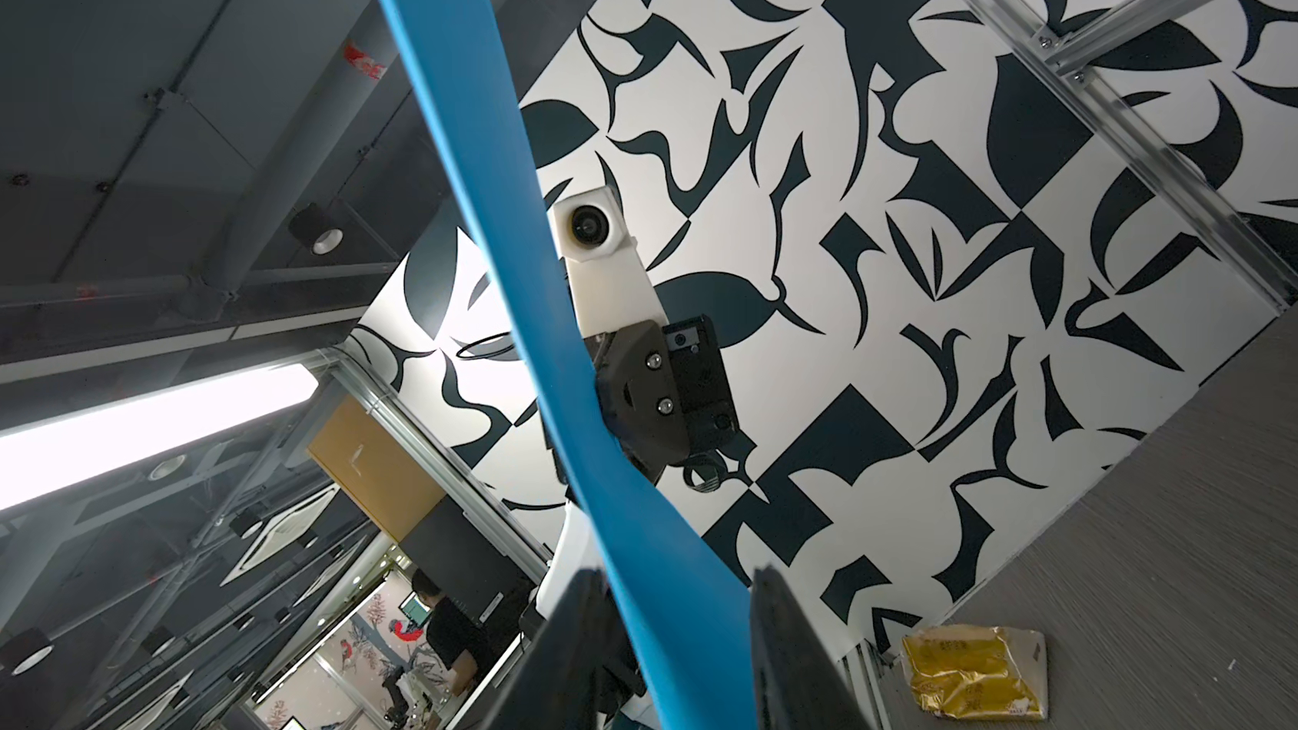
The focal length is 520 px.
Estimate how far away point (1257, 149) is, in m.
0.557
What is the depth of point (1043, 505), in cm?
74.1
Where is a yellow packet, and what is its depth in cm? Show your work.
Pixel: (973, 669)
Edge pixels: (904, 672), (1047, 672)
Apparent size = 1047 − 904 = 143 px
Actual size ≈ 15.8 cm
Distance = focal length × actual size / apparent size = 520 × 15.8 / 143 = 57.5 cm
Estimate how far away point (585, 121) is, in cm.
75.1
